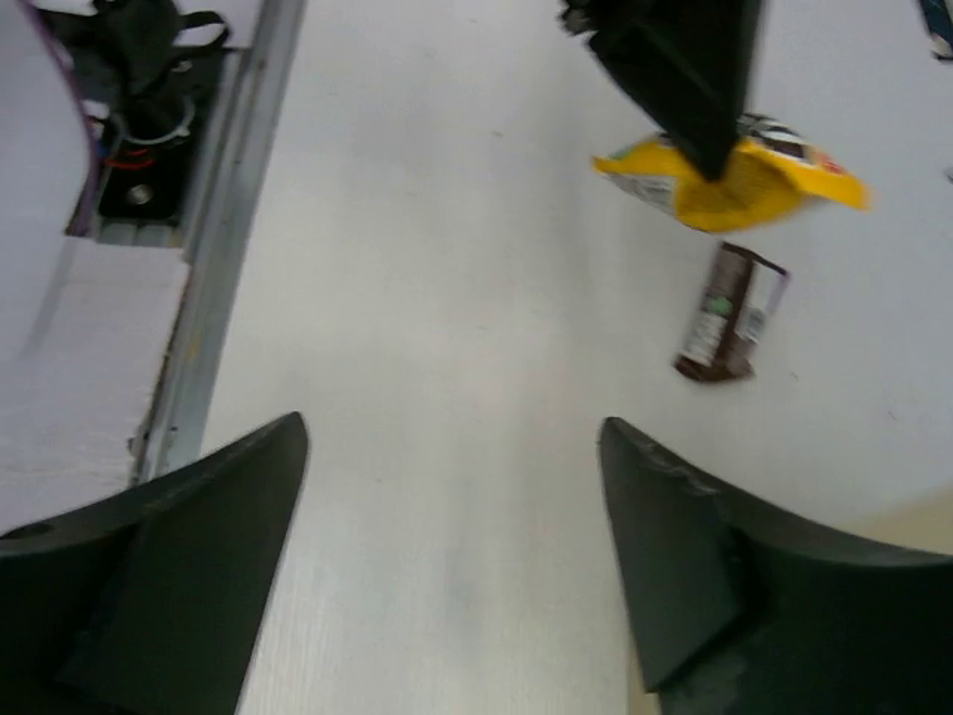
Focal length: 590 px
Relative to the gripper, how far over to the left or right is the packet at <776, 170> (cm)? Right 12.9cm
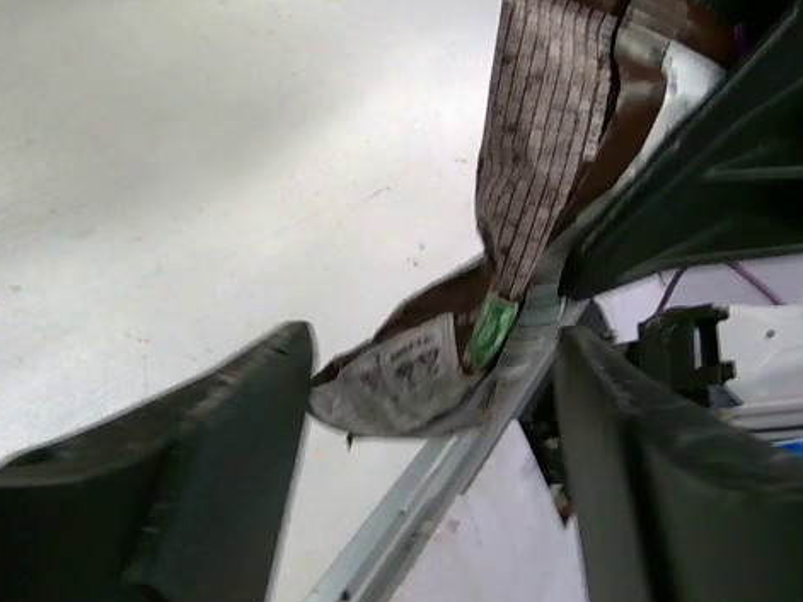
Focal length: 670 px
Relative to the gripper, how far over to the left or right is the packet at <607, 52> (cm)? Right 3.2cm
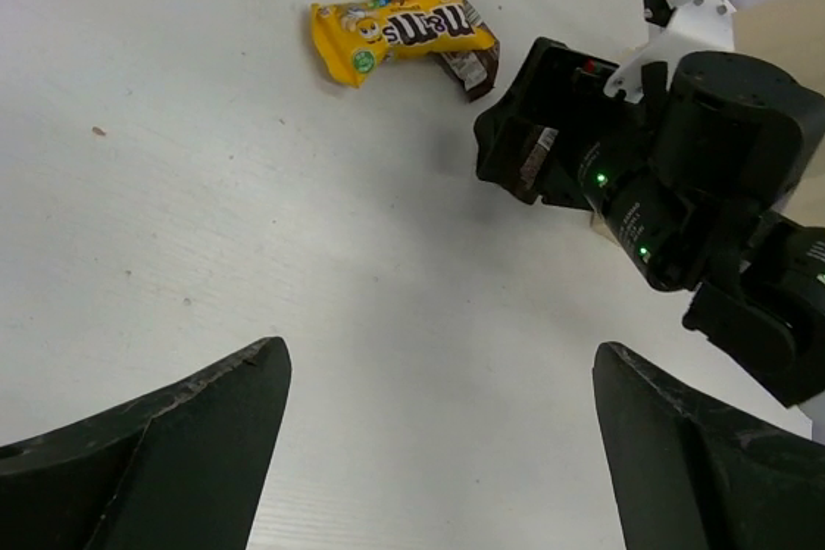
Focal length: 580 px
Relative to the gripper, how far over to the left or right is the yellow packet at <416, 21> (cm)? Left 2.7cm
